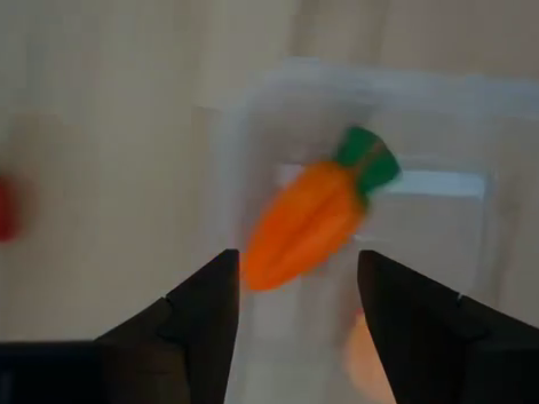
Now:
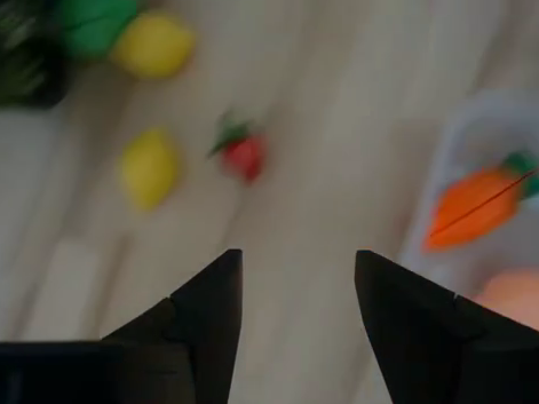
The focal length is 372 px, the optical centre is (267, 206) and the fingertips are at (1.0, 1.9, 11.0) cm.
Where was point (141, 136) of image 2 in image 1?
out of view
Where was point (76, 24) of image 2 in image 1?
out of view
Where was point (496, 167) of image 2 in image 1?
[330, 156]
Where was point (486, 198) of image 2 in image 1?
[327, 198]
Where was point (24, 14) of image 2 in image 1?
out of view
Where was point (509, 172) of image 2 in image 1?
[351, 159]
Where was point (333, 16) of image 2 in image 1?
out of view
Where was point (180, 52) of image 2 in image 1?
out of view
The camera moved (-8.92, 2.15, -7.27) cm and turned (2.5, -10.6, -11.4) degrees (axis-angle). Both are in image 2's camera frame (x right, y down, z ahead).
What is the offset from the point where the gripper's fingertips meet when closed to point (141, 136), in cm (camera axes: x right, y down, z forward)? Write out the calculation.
In image 1: out of view, so can't triangulate
Depth ≈ 27.6 cm
Right of the camera = (x - centre x) · depth / focal length = (141 - 267) · 27.6 / 372 = -9.3 cm
Down from the camera = (y - centre y) · depth / focal length = (136 - 206) · 27.6 / 372 = -5.2 cm
Offset = (right, down, depth) - fingertips = (-9.3, -5.2, 27.6) - (1.0, 1.9, 11.0) = (-10.3, -7.1, 16.6) cm
Between the fingers? no
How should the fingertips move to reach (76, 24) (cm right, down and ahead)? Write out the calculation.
In image 1: out of view, so can't triangulate
Depth ≈ 26.9 cm
Right of the camera ≈ -14.0 cm
Down from the camera ≈ -13.3 cm
Offset = (right, down, depth) - fingertips = (-14.0, -13.3, 26.9) - (1.0, 1.9, 11.0) = (-15.0, -15.2, 15.9) cm
Between the fingers? no
